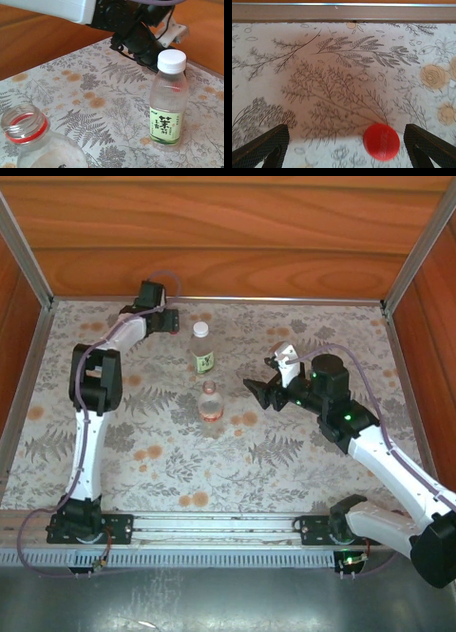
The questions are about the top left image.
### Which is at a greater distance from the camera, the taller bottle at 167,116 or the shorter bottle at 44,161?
the taller bottle

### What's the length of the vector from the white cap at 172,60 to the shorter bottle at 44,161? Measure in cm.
19.5 cm

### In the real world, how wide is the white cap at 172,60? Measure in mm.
39 mm

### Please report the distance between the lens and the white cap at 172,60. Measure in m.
0.264 m

